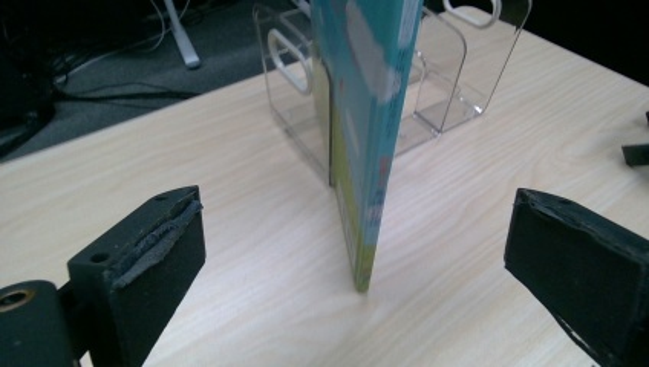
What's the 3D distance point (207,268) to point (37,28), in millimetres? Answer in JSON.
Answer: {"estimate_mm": 2091}
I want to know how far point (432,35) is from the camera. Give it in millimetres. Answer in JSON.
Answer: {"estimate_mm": 356}
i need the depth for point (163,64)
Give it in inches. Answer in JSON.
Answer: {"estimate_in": 67.6}
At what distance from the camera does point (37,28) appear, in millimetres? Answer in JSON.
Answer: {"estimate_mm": 1662}
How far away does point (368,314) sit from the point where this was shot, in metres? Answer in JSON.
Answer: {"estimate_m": 0.277}
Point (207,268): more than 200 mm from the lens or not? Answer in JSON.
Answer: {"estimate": true}
